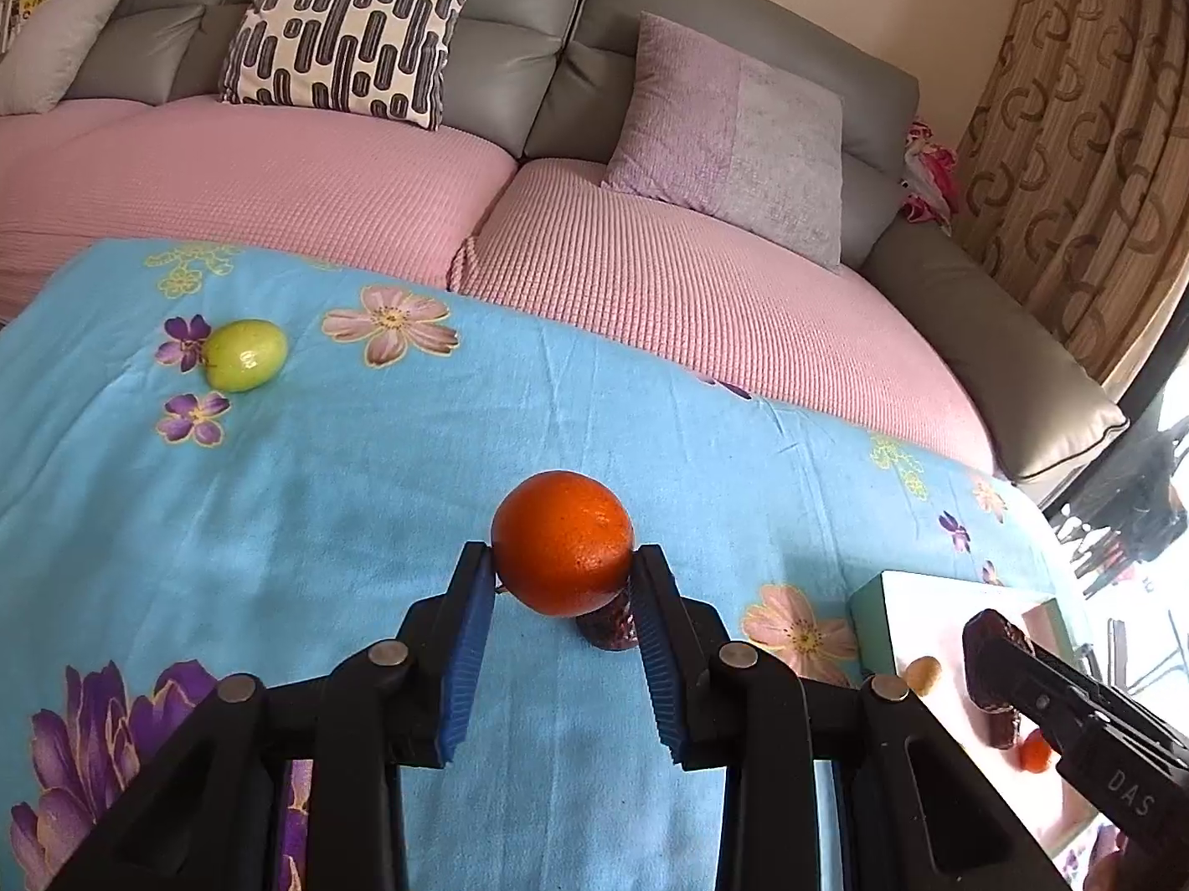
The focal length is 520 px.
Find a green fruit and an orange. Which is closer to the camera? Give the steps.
Green fruit: at (247, 350), depth ~ 23.3 cm
Orange: at (563, 540), depth ~ 10.8 cm
Comparison: 10.8 < 23.3
Answer: orange
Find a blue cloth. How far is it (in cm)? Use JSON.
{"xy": [275, 581], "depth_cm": 18.4}
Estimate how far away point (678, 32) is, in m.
0.655
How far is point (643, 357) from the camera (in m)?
0.374
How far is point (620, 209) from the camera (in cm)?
60.1
